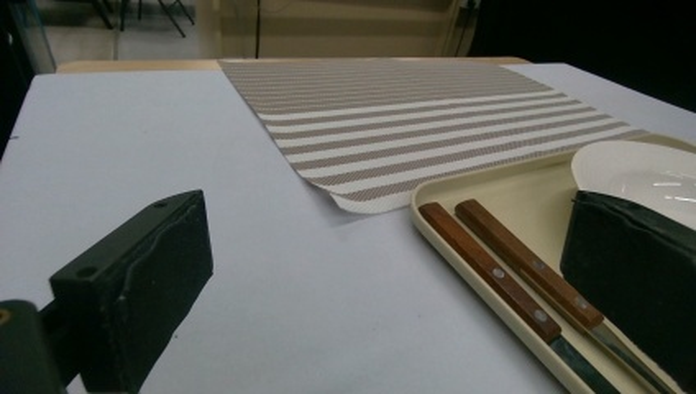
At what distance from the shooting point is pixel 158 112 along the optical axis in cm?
29.6

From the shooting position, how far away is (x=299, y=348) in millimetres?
152

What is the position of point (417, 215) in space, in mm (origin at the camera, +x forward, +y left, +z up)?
(214, -42, -11)

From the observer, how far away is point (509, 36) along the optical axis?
4.771ft

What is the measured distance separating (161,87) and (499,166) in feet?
1.02

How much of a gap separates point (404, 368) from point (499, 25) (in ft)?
5.48

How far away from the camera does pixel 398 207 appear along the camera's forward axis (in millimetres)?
240

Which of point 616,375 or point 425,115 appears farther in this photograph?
point 425,115

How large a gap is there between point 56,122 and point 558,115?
20.12 inches

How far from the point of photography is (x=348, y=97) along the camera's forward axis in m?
0.38

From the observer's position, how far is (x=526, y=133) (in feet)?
1.23

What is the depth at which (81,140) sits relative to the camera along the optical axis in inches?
9.74

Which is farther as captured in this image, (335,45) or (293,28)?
(335,45)

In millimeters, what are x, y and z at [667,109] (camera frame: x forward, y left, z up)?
(530, -479, 132)

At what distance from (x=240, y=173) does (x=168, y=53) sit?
265.9 centimetres

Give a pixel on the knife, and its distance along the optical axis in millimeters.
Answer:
(485, 274), 185 millimeters

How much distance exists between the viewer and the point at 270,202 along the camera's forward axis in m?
0.23

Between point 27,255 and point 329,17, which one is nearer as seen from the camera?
point 27,255
